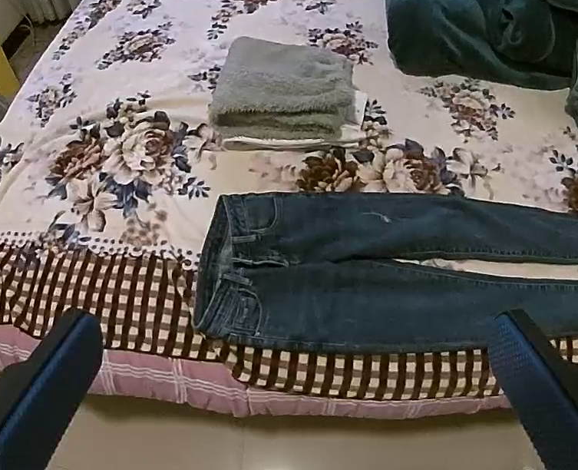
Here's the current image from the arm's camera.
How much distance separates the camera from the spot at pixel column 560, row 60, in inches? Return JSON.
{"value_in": 39.6}
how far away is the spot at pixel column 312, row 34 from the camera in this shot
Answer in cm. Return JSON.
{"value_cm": 117.7}
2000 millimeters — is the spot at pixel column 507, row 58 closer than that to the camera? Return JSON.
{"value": true}
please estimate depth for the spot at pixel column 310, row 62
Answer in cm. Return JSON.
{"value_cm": 93.9}
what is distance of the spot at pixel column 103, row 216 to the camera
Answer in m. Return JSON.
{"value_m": 0.810}
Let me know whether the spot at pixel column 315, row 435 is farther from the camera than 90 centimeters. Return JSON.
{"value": true}
